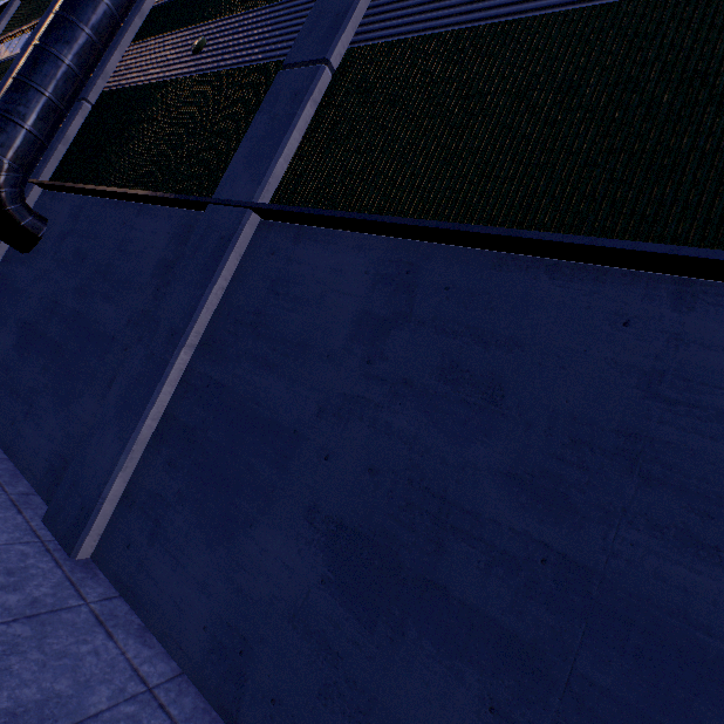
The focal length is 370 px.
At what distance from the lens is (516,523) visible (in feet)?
9.27

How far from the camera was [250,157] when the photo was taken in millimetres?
5536

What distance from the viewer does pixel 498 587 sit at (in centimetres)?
274

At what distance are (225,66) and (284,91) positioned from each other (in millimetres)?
2654

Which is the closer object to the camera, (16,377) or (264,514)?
(264,514)

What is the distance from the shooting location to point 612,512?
2600mm

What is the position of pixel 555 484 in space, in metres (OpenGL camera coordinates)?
(1.45, -0.92, -2.79)

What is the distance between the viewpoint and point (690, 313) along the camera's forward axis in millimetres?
2772

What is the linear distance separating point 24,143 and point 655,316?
11299 millimetres

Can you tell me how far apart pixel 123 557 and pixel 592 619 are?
4810mm

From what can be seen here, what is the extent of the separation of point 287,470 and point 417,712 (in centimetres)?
218

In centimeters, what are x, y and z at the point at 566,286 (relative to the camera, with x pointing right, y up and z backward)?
(176, 65, -322)

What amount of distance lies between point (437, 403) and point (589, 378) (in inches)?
47.9

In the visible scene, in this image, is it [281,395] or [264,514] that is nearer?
[264,514]

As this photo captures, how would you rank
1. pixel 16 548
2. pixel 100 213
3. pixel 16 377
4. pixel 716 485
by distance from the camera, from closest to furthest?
pixel 716 485, pixel 16 548, pixel 16 377, pixel 100 213

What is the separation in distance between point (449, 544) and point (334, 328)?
2389mm

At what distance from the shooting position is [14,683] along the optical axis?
2894mm

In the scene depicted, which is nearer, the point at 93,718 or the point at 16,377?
the point at 93,718

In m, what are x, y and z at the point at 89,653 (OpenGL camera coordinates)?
(-2.49, -2.66, -3.41)

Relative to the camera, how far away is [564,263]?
3291 mm

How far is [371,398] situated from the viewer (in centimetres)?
368

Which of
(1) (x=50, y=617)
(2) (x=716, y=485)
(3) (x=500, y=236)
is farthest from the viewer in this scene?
(1) (x=50, y=617)

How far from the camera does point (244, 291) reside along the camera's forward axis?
16.4 feet
